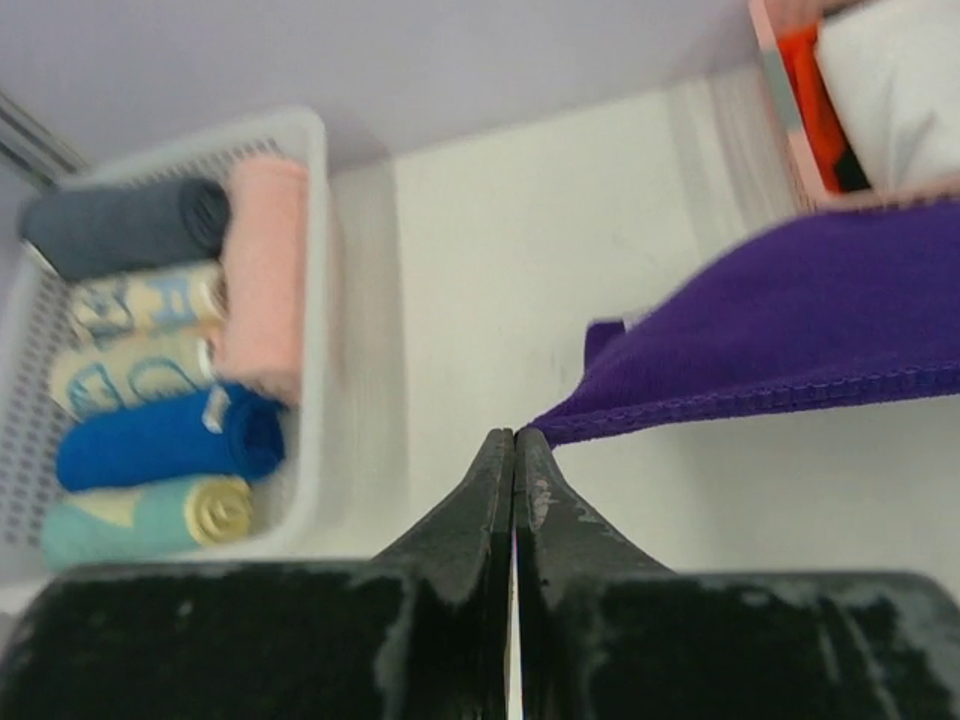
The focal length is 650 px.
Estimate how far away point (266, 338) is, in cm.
44.6
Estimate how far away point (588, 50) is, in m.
0.525
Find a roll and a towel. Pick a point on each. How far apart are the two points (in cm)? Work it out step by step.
Roll: pixel (176, 516), depth ≈ 40.7 cm
Towel: pixel (203, 434), depth ≈ 42.7 cm
Gap across the image ≈ 5.1 cm
Depth gap = 42.7 - 40.7 = 2.0 cm
Total distance = √(gap across the image² + depth gap²) = √(5.1² + 2.0²) = 5.5 cm
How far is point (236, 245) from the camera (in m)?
0.480
